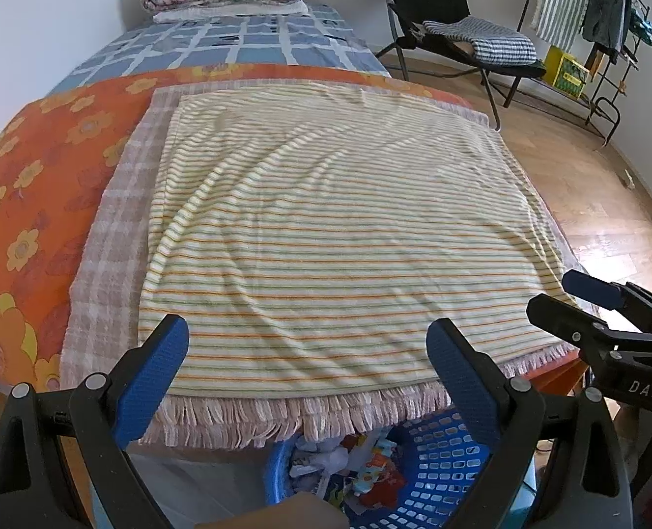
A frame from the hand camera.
Prompt: How far into the scene is the spot at (210,210), counting from the camera? Reply in plain English.
Response: The spot at (210,210) is at a depth of 28.2 cm.

Prompt: how about the spot at (454,350), is it farther than 5.6 cm from the camera
True or false?
Response: True.

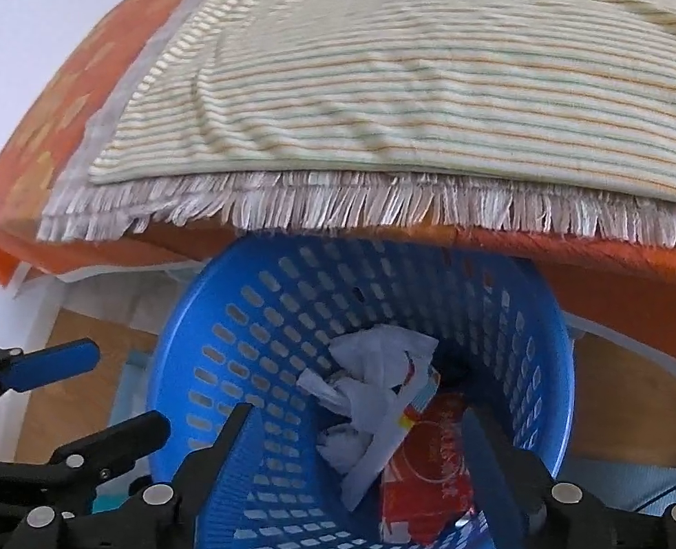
Prompt: How far into the scene is the spot at (43,431), counting from the camera? Reply in plain English.
Response: The spot at (43,431) is at a depth of 65.2 cm.

Prompt: how about the spot at (294,181), is it farther than 10 cm from the camera
True or false?
Response: True.

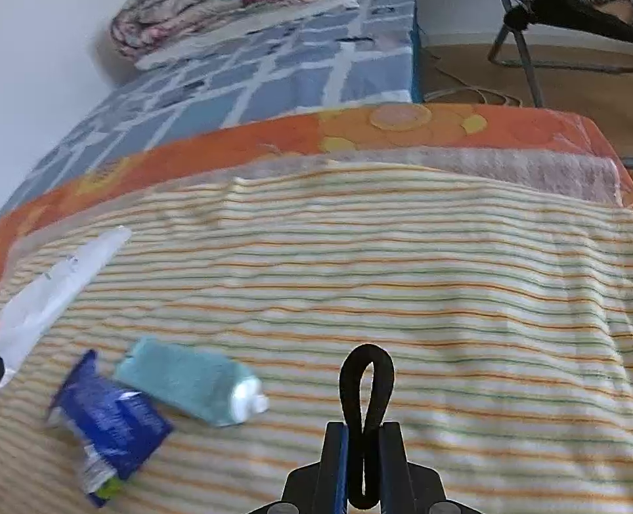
Prompt: How far into the scene is the spot at (187,445), counting from the camera? Reply in plain English.
Response: The spot at (187,445) is at a depth of 18.3 cm.

Prompt: how about the spot at (62,92), is it farther than 160 cm from the camera
True or false?
Response: False.

